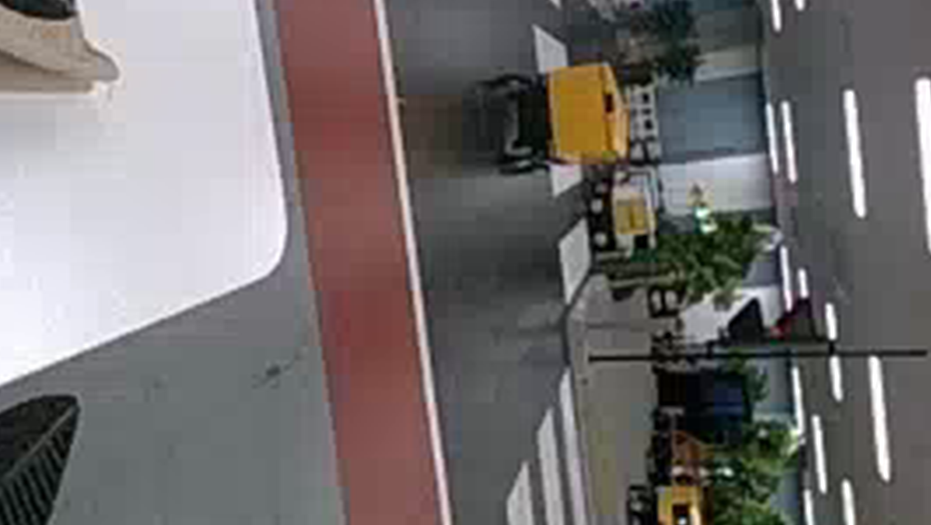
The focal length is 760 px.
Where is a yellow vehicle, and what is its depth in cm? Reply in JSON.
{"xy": [568, 127], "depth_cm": 452.6}
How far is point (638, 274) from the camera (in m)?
8.096
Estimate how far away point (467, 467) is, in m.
3.475
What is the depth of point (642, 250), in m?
8.297
